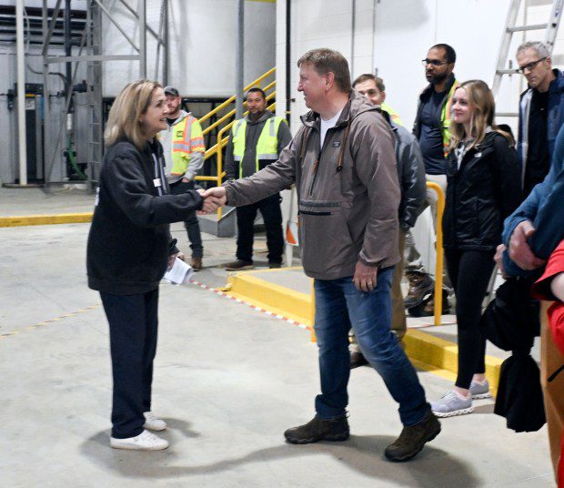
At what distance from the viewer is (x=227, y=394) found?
517cm

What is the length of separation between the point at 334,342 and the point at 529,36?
3.71 m

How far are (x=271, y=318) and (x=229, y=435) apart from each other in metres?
2.66

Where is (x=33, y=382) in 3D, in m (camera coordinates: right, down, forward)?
(-1.55, 0.86, 5.42)

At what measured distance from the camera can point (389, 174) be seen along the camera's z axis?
3951 millimetres

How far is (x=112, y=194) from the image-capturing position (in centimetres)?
404

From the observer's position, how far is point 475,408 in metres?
4.88

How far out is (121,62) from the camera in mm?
15625

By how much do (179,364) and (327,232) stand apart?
2158 mm

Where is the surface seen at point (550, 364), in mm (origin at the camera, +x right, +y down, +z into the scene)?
(826, 370, 2674)

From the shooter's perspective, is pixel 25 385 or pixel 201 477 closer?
pixel 201 477

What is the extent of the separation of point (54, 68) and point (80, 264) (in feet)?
34.5

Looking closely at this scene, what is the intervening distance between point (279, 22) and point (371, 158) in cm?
660

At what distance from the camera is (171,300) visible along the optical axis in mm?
7773

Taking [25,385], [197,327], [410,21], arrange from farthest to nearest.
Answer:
[410,21] → [197,327] → [25,385]

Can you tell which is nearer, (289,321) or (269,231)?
(289,321)

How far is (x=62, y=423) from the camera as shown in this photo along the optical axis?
469 centimetres

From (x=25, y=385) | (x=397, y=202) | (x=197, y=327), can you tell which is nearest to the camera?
(x=397, y=202)

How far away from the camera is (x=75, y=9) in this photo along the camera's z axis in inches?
725

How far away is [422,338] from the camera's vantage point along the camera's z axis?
584 centimetres

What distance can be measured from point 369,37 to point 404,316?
3991mm

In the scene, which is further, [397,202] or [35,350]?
[35,350]

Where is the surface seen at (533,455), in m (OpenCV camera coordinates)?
(1.22, 1.03, 4.23)
